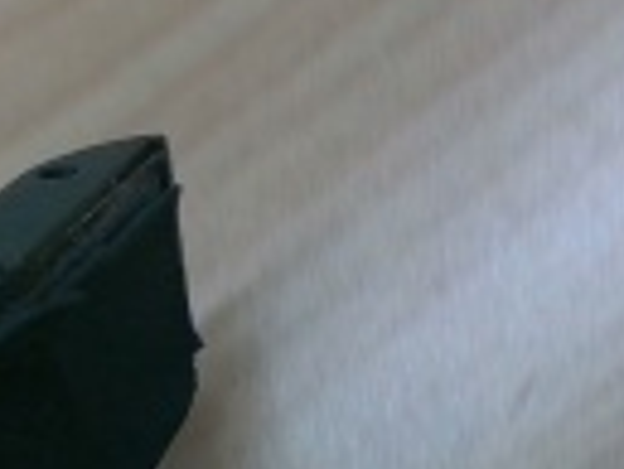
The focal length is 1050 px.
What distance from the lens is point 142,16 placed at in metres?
0.134

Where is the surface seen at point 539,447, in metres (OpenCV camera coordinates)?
(0.023, 0.022, 0.104)

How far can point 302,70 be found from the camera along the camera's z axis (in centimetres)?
12.7

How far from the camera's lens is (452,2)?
0.129 meters

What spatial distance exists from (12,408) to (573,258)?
6.1 centimetres

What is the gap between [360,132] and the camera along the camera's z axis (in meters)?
0.123

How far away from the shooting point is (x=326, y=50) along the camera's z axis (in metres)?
0.128

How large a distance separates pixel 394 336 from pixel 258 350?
0.014 m

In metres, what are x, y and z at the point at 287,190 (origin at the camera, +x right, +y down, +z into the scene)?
(-0.002, -0.005, 0.121)

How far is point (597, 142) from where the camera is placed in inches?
4.62

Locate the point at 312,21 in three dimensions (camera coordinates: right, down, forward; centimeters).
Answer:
(0.1, -2.6, 13.0)

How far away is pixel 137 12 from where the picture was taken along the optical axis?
0.134 metres

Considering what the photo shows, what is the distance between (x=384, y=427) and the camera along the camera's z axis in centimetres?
10.8

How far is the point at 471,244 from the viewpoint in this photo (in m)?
0.115
